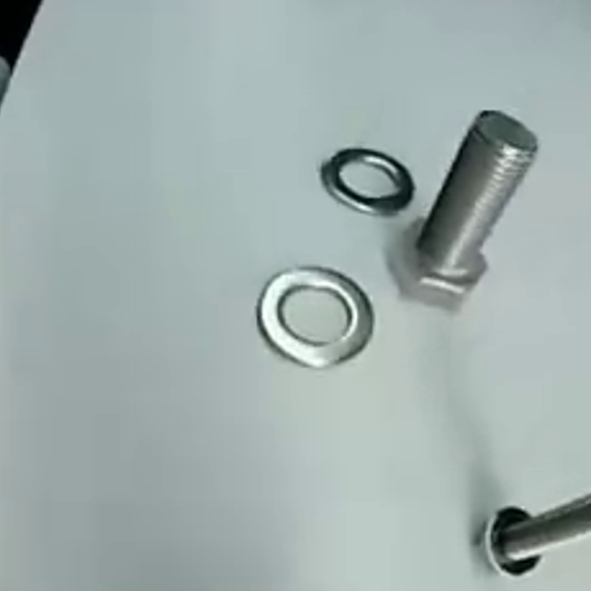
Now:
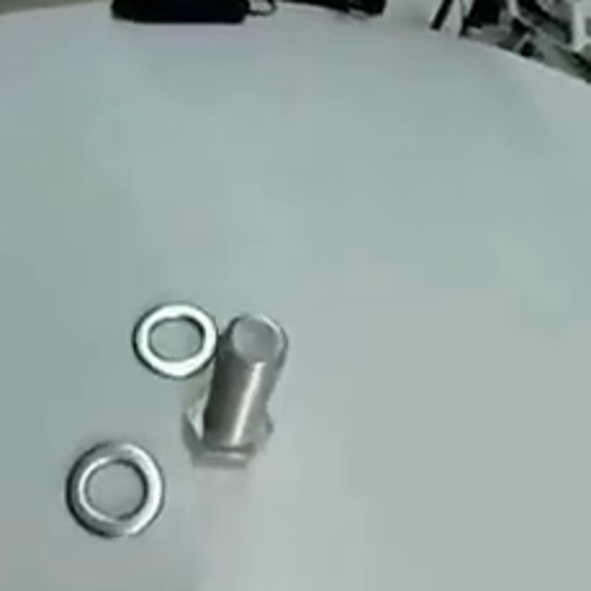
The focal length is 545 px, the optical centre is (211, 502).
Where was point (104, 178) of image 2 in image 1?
[262, 46]
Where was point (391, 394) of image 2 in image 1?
[582, 264]
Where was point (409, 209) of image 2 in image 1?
[565, 110]
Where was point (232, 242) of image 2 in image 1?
[407, 109]
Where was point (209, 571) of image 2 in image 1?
[425, 413]
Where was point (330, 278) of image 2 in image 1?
hidden
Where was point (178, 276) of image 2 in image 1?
[358, 129]
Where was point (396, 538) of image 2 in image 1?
out of view
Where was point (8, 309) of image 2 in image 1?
[174, 144]
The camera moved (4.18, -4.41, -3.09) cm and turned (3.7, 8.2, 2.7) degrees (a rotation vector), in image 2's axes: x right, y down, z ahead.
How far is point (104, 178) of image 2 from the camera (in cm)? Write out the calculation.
Match in image 1: (262, 46)
Lens distortion: too large to triangulate
Depth by eye: about 24.7 cm
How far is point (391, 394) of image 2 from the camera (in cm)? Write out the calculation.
Match in image 1: (582, 264)
Lens distortion: too large to triangulate
Depth by eye: about 22.3 cm
